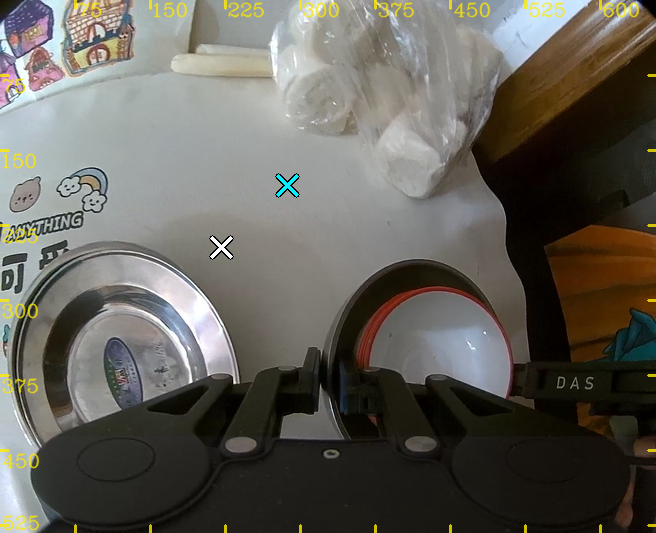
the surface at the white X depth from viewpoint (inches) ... 8.3
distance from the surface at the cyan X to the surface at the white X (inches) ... 3.0
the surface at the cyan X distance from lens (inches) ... 9.5
